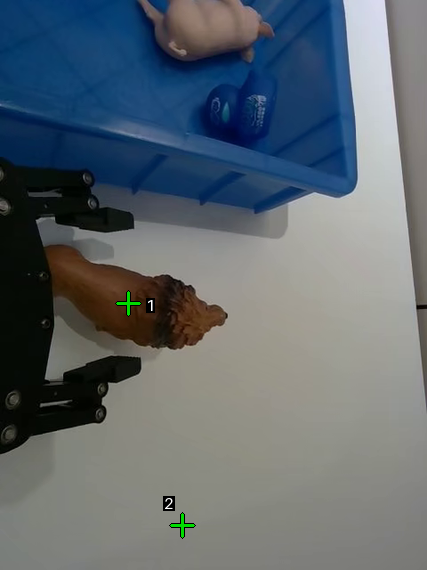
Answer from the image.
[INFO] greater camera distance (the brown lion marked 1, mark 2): mark 2
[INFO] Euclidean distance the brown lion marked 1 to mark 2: 14.8 centimeters
